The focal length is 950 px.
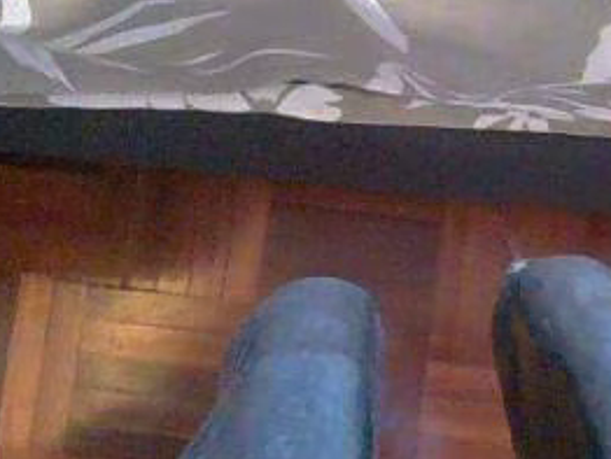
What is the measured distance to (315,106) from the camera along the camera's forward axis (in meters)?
0.439

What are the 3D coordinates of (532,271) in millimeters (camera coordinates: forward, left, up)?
(91, -23, -4)

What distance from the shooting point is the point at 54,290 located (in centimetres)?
72.2

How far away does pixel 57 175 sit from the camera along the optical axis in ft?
2.396

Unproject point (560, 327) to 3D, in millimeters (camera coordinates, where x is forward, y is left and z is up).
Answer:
(80, -22, -9)

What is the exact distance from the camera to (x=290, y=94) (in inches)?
16.81

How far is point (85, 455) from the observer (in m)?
0.709

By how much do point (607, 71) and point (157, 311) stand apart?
0.450m

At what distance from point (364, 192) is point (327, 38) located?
342 mm

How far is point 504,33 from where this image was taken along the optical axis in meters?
0.321

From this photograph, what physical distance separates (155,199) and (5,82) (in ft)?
0.815

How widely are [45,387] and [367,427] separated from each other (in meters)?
0.686

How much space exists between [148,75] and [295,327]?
0.358 meters

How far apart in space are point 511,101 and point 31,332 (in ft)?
1.517

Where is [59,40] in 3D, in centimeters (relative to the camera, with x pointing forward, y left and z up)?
(37.2, 9.4, 7.3)

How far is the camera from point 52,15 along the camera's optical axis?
35.3 cm

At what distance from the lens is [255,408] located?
6.8 centimetres

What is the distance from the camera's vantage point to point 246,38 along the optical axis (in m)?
0.360
